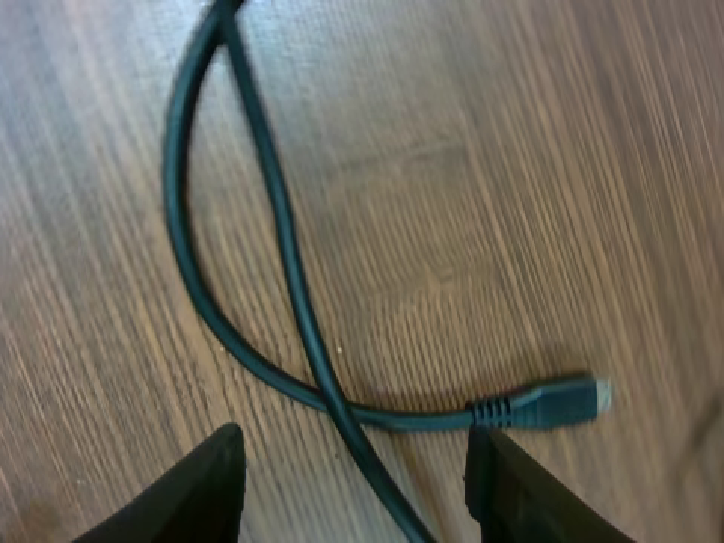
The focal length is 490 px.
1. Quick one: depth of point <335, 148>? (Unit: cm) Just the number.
13.9
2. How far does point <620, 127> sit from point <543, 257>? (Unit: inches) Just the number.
1.9
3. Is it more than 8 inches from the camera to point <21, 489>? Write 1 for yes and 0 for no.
0
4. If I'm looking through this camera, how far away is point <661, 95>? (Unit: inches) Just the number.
6.1
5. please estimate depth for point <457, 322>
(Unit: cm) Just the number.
14.7
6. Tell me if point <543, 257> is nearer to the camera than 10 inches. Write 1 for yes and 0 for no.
1
